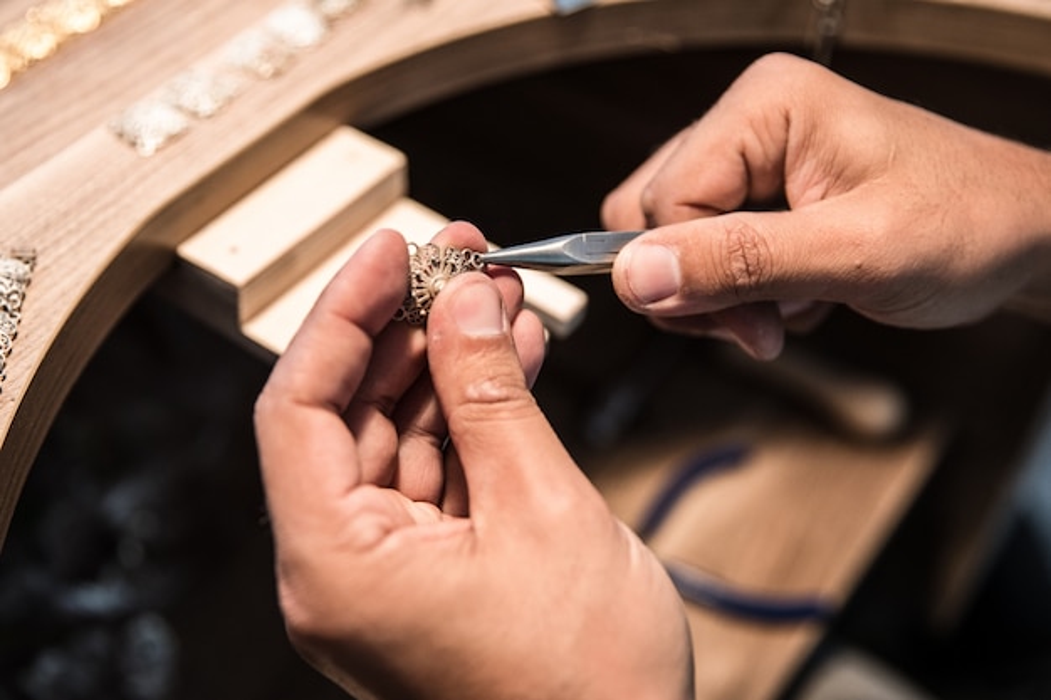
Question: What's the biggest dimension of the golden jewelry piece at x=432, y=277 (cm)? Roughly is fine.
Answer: About 2 centimetres

